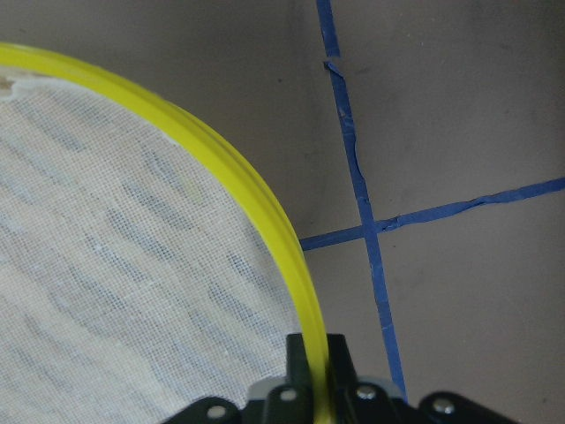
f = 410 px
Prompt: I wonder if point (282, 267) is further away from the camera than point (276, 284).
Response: Nope.

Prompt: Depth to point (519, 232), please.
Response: 332 mm.

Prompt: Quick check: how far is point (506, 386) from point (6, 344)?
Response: 370 mm.

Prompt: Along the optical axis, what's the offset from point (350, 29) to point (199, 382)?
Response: -128 mm.

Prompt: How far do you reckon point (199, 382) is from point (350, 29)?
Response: 257 mm.

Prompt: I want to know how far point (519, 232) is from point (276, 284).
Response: 259 mm.

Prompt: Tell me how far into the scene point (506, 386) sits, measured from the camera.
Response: 353 mm.

